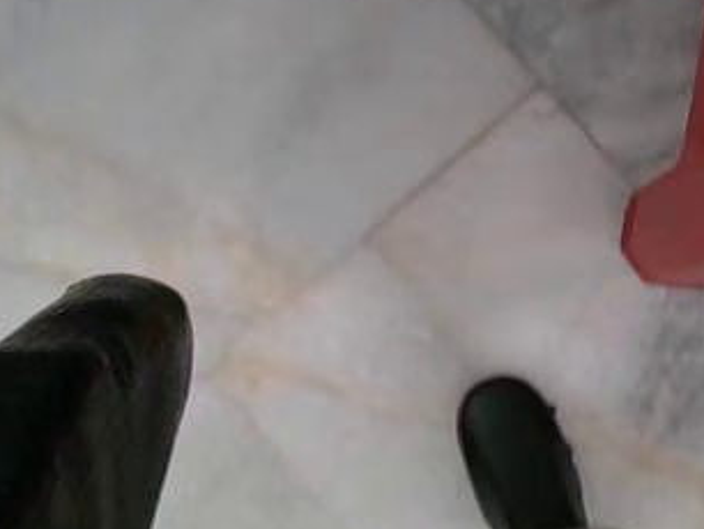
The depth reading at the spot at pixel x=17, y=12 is 700 mm.
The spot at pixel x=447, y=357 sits 657 mm from the camera.
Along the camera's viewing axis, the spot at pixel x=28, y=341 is 82 mm out.
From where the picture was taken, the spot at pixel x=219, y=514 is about 669 mm away.
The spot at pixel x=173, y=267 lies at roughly 681 mm from the camera.
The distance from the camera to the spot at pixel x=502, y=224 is 656 mm.
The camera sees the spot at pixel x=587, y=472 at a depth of 644 mm.
